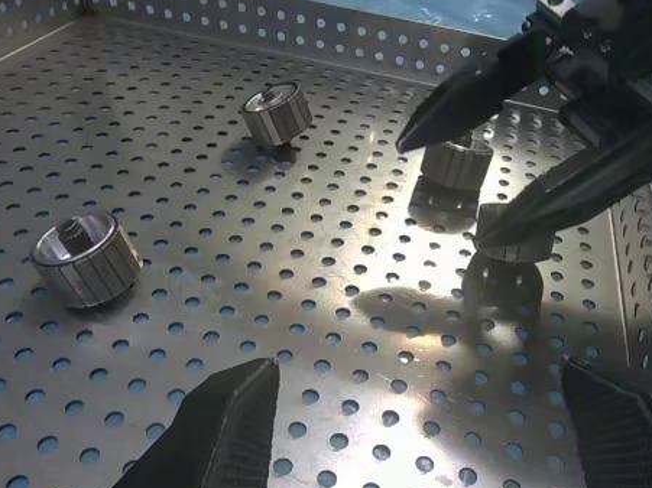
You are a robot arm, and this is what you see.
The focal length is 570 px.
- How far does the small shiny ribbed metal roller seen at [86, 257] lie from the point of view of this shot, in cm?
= 20.3
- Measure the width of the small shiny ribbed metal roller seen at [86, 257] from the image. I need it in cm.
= 3.3
